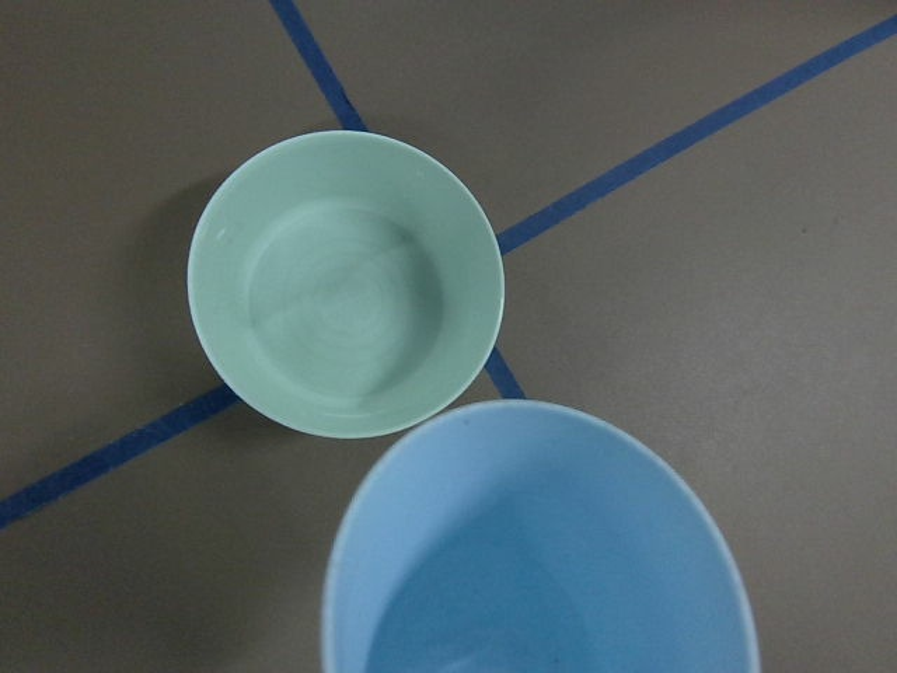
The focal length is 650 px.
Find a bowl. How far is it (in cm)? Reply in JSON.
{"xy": [346, 281], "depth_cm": 27.7}
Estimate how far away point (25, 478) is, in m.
0.247
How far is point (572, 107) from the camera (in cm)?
31.3
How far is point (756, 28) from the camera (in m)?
0.339
